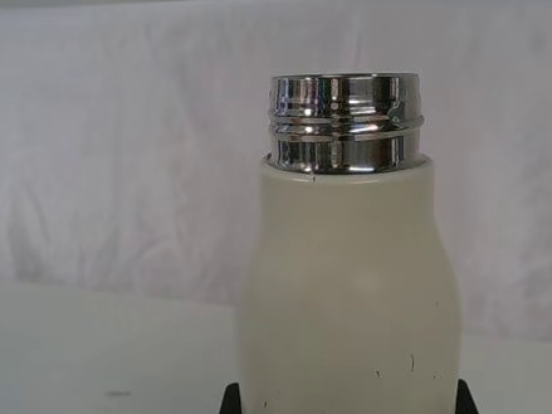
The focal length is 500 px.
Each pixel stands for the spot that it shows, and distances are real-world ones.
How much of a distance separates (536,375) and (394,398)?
307 millimetres

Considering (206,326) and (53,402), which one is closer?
(53,402)

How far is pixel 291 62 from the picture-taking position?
1.650 ft

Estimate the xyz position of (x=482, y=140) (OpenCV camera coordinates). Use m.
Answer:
(0.195, -0.063, 0.455)

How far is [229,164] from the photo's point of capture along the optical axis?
1.807 ft

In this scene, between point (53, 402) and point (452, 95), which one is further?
point (452, 95)

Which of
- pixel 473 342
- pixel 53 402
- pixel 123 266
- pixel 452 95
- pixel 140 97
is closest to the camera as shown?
pixel 53 402

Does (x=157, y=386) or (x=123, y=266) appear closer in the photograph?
(x=157, y=386)

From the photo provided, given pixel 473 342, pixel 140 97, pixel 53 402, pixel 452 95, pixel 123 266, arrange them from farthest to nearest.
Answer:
pixel 123 266, pixel 140 97, pixel 452 95, pixel 473 342, pixel 53 402

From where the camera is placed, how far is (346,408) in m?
0.124

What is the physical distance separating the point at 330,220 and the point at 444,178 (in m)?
0.386

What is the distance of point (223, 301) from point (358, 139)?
1.632 feet

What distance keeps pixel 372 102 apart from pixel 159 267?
1.744ft

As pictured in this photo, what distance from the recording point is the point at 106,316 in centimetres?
51.1

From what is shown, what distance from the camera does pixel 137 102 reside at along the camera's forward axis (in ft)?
1.884

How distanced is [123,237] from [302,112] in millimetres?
538

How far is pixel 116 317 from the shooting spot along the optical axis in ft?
1.661

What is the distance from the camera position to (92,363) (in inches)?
16.70

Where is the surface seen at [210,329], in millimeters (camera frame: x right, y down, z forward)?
(-62, 117, 474)

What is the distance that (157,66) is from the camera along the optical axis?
55.6 cm

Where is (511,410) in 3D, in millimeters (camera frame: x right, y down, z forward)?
(165, 144, 325)

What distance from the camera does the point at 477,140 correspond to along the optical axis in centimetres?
45.6

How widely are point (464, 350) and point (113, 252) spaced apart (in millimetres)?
432
